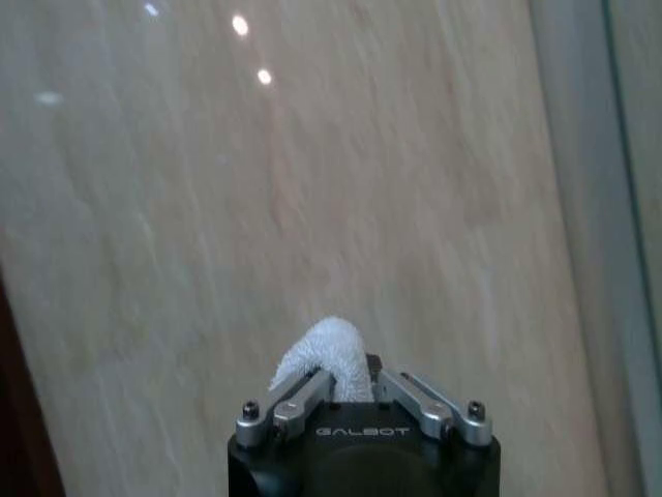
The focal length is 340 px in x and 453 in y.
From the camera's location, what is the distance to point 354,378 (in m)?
0.17

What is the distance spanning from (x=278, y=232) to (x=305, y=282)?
0.04 meters

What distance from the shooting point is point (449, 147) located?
29.2cm

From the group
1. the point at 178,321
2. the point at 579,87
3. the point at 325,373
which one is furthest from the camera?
the point at 178,321

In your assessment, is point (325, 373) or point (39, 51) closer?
point (325, 373)

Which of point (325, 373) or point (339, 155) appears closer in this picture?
point (325, 373)

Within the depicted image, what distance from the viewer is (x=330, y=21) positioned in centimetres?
28.5

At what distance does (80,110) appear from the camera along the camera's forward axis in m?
0.29

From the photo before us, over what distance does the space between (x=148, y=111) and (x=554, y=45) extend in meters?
0.34

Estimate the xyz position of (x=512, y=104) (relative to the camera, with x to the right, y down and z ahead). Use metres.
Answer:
(0.154, -0.097, 0.289)

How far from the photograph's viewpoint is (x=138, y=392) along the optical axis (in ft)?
1.01

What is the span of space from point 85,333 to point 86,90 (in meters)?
0.16

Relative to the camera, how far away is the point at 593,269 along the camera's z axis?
270 mm

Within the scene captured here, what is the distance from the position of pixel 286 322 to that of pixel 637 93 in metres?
0.30

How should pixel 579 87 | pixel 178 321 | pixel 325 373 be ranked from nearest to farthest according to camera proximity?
pixel 325 373 → pixel 579 87 → pixel 178 321

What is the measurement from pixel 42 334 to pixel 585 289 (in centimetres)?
47.6

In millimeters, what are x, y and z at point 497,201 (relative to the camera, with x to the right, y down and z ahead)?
(143, -35, 295)

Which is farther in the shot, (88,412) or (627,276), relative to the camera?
(88,412)

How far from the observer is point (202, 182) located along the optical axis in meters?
0.29

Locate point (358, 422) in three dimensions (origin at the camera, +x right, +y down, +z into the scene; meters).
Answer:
(0.010, 0.052, 0.137)

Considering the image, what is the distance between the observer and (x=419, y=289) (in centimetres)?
30.0

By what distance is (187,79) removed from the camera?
0.947ft

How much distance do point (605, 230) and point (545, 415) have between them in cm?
13.5
